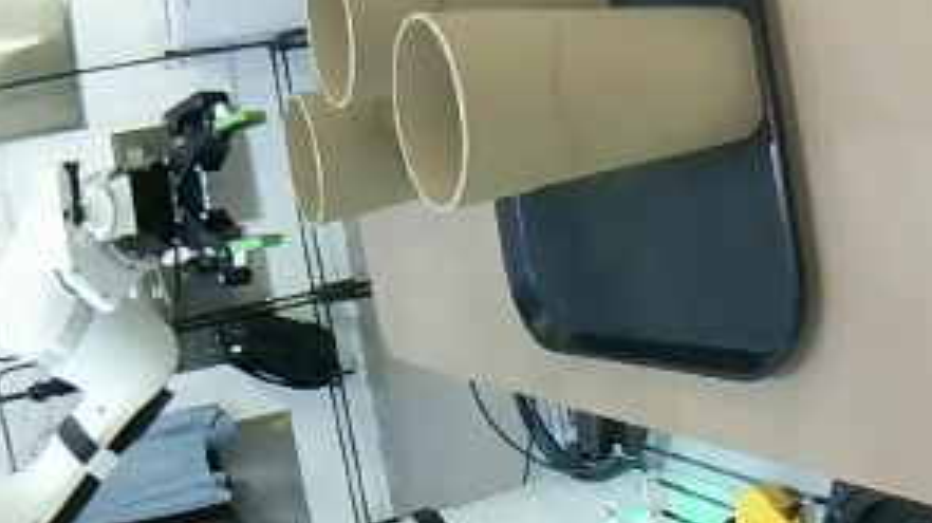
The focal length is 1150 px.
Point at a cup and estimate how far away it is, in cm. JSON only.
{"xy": [518, 103], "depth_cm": 45.6}
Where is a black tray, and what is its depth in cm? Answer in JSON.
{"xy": [667, 267], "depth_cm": 64.4}
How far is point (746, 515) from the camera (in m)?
0.86
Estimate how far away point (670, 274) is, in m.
0.64
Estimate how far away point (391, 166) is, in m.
0.69
